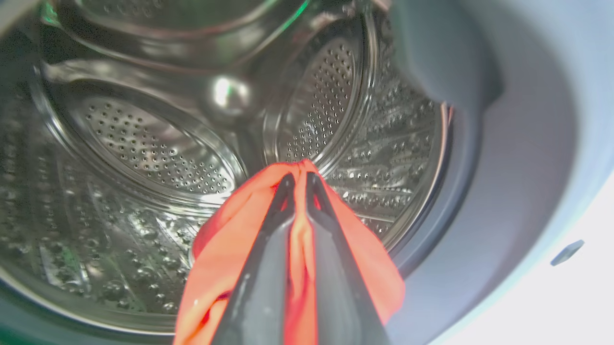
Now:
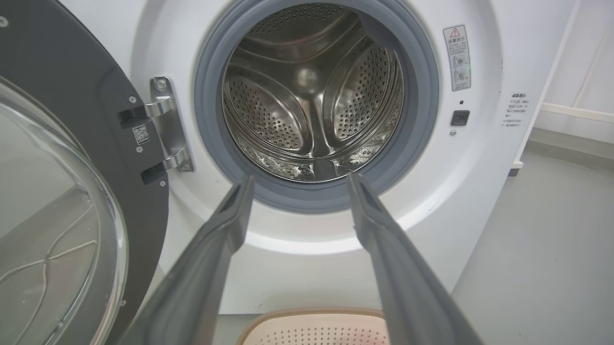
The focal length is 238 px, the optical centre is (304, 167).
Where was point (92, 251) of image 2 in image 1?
out of view
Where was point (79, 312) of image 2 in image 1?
out of view
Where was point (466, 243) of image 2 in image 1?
out of view
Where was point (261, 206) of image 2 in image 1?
out of view
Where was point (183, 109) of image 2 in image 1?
out of view
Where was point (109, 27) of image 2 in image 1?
out of view
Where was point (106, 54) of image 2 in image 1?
out of view
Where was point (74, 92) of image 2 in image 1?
out of view
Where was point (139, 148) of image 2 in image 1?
out of view
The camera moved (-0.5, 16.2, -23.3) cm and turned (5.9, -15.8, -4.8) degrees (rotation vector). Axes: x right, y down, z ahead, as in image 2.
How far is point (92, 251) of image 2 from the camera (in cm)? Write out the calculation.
Same point in image 1: out of view, so can't triangulate
Depth by eye ≈ 24.6 cm
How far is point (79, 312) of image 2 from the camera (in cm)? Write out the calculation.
Same point in image 1: out of view, so can't triangulate
Depth by eye ≈ 21.9 cm
